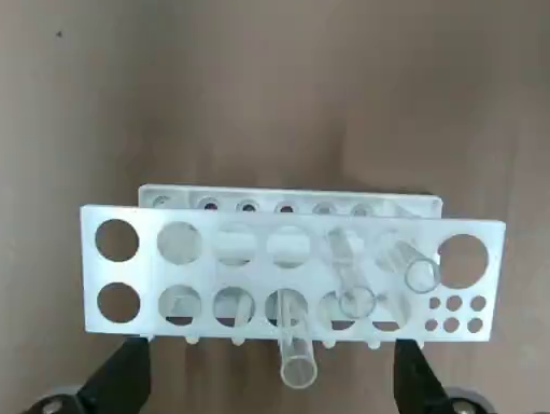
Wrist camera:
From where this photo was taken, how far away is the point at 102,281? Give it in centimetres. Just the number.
21.8
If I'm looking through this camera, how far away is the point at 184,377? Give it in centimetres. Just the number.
33.5
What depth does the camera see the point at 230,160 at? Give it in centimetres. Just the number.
30.4
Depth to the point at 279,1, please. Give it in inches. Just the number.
11.2
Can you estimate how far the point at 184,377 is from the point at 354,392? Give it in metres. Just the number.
0.138
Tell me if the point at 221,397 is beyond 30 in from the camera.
No
